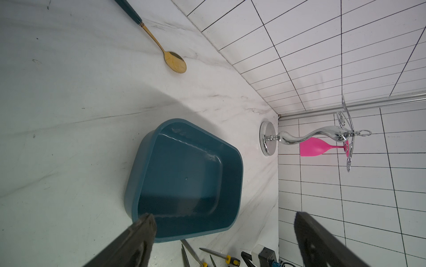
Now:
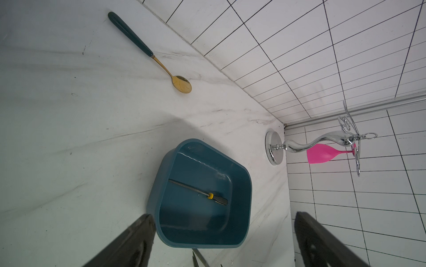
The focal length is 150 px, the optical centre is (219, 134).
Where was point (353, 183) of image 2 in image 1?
[339, 177]
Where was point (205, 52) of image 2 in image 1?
[202, 27]
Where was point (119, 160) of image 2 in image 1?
[99, 146]
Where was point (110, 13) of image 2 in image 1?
out of view
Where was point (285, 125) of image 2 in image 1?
[280, 115]
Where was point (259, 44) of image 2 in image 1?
[263, 24]
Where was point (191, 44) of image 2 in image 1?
[187, 16]
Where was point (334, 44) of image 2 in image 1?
[343, 33]
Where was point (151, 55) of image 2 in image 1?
[139, 23]
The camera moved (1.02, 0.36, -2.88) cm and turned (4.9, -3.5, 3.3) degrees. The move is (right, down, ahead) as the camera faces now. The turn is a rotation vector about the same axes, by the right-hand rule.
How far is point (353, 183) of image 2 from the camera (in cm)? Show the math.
Match in image 1: (339, 177)
Lens distortion: small
With the camera's turn undone = (339, 177) rotated by (-4.9, 3.5, -3.3) degrees = (361, 186)
Shift in x = 361 − 353 = 8 px, too small to triangulate
Depth ≈ 66.8 cm
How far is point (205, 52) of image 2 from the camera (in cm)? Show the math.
Match in image 1: (202, 27)
Lens distortion: small, but non-square pixels can throw off triangulation
Depth ≈ 45.8 cm
